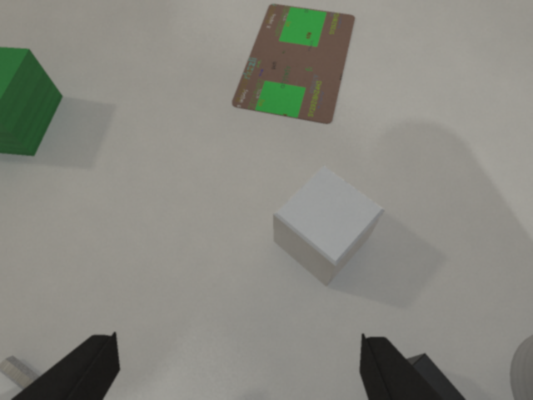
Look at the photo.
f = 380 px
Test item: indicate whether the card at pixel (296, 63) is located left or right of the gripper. right
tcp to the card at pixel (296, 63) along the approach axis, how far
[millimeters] 128
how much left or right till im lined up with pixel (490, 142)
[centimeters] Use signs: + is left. -11.7
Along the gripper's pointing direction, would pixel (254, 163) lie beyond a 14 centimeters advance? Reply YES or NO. NO
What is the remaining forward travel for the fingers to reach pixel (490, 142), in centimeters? 9.2
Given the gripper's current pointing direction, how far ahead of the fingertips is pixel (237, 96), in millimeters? 113
